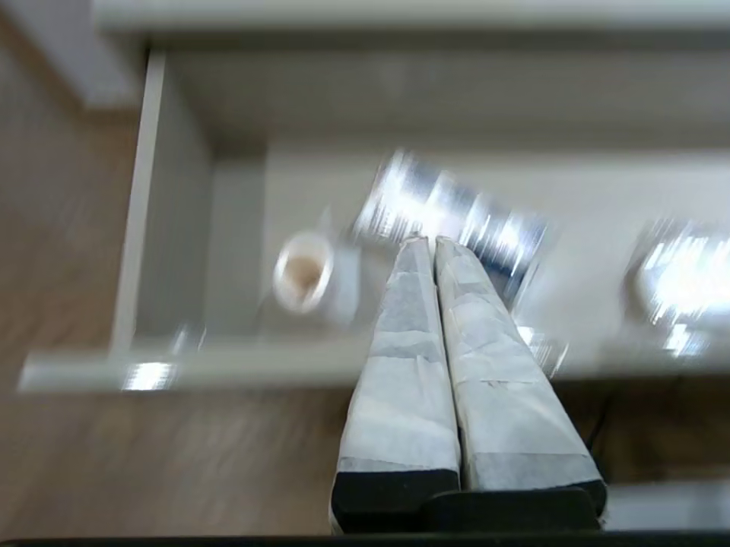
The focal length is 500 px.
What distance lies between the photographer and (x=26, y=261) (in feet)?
3.249

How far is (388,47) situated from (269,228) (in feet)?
0.766

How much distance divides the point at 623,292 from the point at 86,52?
997mm

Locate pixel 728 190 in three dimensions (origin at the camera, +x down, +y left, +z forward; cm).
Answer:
(-9.9, -43.1, 56.5)

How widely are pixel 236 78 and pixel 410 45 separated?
17.0 centimetres

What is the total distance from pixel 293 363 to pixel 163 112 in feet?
0.884

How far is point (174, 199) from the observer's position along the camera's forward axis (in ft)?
1.523

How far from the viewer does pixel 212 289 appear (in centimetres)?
54.5

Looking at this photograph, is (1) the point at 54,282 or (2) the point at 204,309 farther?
(1) the point at 54,282

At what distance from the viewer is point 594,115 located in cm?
56.0

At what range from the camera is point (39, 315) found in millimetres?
955

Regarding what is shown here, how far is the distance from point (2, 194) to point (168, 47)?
32.43 inches

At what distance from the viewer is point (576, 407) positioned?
2.832ft

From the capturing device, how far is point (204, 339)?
528mm

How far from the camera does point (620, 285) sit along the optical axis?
0.534 metres

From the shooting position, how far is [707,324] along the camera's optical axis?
498mm

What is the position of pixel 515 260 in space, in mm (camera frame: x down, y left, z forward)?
(-14, -156, 506)

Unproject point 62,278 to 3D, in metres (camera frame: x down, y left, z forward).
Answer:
(0.010, 0.584, 0.978)

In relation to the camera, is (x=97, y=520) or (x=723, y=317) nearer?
(x=723, y=317)

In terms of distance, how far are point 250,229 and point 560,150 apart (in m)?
0.379
